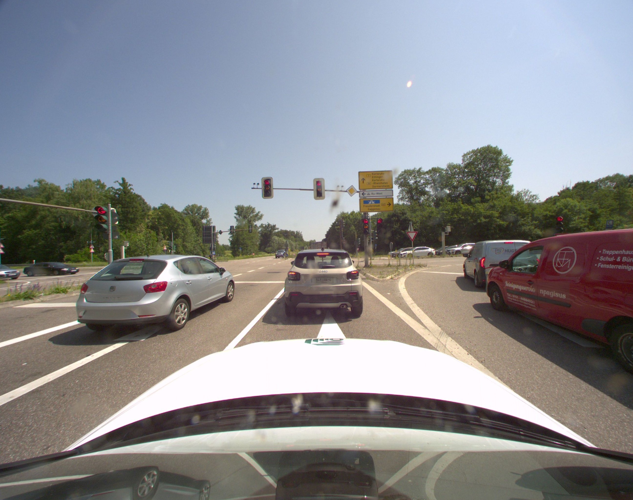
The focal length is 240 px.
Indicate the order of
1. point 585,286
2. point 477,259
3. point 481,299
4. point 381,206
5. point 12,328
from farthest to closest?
point 381,206 > point 477,259 > point 481,299 > point 12,328 > point 585,286

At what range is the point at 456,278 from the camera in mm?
11526

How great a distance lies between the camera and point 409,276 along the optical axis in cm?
1237

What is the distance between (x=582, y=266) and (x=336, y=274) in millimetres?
3881

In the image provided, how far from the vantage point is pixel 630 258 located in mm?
2905

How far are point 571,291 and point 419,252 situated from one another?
28150 millimetres

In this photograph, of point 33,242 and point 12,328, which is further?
point 33,242

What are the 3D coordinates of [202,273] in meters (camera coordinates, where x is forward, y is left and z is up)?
(5.71, 2.86, -0.58)

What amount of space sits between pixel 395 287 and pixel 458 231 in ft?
152

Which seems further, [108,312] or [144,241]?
[144,241]

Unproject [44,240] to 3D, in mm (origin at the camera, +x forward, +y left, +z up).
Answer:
(64398, 75223, 2307)

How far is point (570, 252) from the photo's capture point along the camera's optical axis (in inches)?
149

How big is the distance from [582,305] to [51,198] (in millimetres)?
96452

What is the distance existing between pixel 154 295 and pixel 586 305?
674cm

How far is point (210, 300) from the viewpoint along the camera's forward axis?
5.89m

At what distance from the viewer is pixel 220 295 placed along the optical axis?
252 inches

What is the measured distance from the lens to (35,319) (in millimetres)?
5389

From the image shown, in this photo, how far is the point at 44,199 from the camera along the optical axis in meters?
60.2

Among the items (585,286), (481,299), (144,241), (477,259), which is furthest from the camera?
(144,241)

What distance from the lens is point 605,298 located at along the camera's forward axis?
10.2 ft

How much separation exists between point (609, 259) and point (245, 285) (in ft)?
33.8

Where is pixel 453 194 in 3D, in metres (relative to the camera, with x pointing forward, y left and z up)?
(59.50, -33.30, 13.36)

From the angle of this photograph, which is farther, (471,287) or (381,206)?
(381,206)
